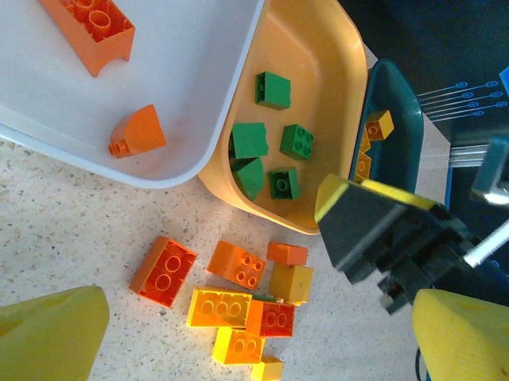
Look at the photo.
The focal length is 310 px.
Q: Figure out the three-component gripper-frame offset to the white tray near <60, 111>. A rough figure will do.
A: 0.14 m to the left, 0.02 m up, 0.15 m forward
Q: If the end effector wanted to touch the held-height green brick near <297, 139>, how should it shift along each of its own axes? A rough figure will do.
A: 0.04 m to the right, 0.03 m down, 0.27 m forward
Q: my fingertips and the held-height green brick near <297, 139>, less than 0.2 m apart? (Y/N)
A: N
